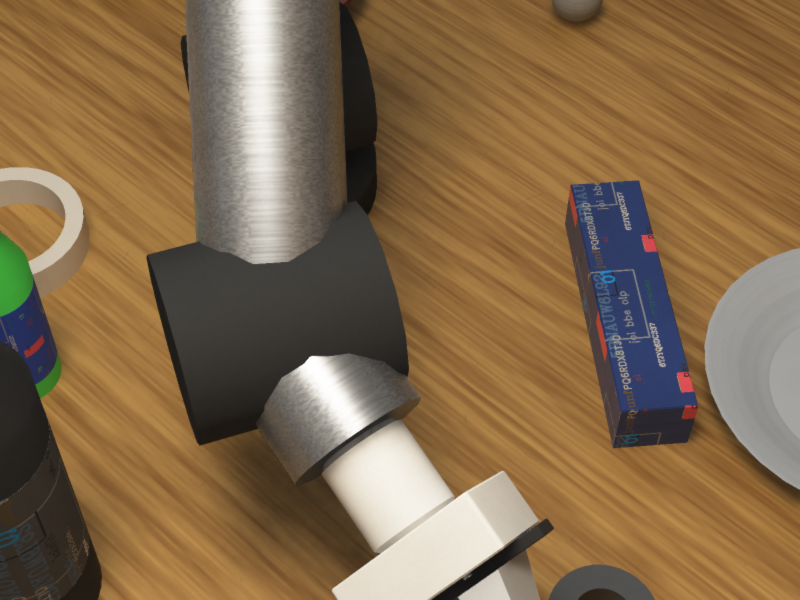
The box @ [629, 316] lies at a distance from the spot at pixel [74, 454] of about 343 mm.
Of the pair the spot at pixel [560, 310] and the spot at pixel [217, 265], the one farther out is the spot at pixel [560, 310].
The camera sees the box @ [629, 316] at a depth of 850 mm.
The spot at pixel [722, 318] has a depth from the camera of 871 mm.
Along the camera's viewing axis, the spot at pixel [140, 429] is 848 mm out.
